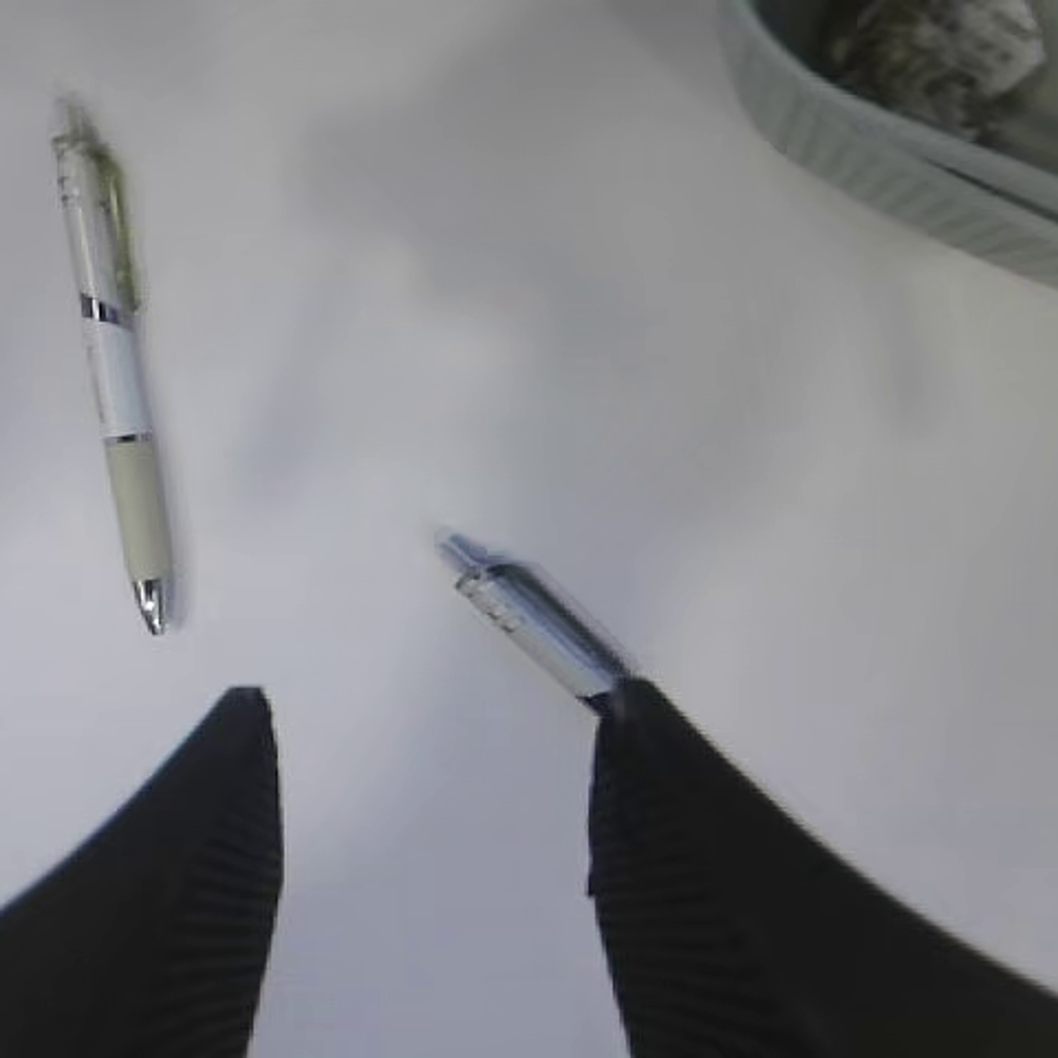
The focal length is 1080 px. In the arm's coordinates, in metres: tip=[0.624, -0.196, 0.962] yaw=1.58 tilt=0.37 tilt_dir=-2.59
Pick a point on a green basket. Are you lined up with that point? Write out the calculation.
Green basket: at (920, 166)
Spot straight below the gripper: (539, 509)
Error right in the image ≈ 0.071 m
Error up in the image ≈ 0.072 m
Image right, in the arm's axes = (cos(yaw), sin(yaw)) = (cos(1.58), sin(1.58)) = (-0.009, 1.000)
Image up, in the arm's axes = (-sin(yaw), cos(yaw)) = (-1.000, -0.009)
Move = error right · image right + error up · image up = 0.071 · (-0.009, 1.000) + 0.072 · (-1.000, -0.009) = (-0.073, 0.070) m
New position = tip + move = (0.624, -0.196) + (-0.073, 0.070) = (0.551, -0.126) m
Length of the move = √((-0.073)² + 0.070²) = 0.101 m
Lined up (within 0.02 m)? 0.101 ≥ 0.02, so no
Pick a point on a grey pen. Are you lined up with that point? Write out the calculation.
Grey pen: at (534, 624)
Spot straight below the gripper: (539, 509)
Error right in the image ≈ 0.000 m
Error up in the image ≈ -0.029 m
Image right, in the arm's axes = (cos(yaw), sin(yaw)) = (cos(1.58), sin(1.58)) = (-0.009, 1.000)
Image up, in the arm's axes = (-sin(yaw), cos(yaw)) = (-1.000, -0.009)
Move = error right · image right + error up · image up = 0.000 · (-0.009, 1.000) + (-0.029) · (-1.000, -0.009) = (0.029, 0.000) m
New position = tip + move = (0.624, -0.196) + (0.029, 0.000) = (0.653, -0.196) m
Length of the move = √(0.029² + 0.000²) = 0.029 m
Lined up (within 0.02 m)? 0.029 ≥ 0.02, so no
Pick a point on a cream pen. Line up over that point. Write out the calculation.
Cream pen: at (109, 364)
Spot straight below the gripper: (539, 509)
Error right in the image ≈ -0.118 m
Error up in the image ≈ 0.038 m
Image right, in the arm's axes = (cos(yaw), sin(yaw)) = (cos(1.58), sin(1.58)) = (-0.009, 1.000)
Image up, in the arm's axes = (-sin(yaw), cos(yaw)) = (-1.000, -0.009)
Move = error right · image right + error up · image up = -0.118 · (-0.009, 1.000) + 0.038 · (-1.000, -0.009) = (-0.037, -0.118) m
New position = tip + move = (0.624, -0.196) + (-0.037, -0.118) = (0.587, -0.314) m
Length of the move = √((-0.037)² + (-0.118)²) = 0.124 m
Already lined up (within 0.02 m)? 0.124 ≥ 0.02, so no
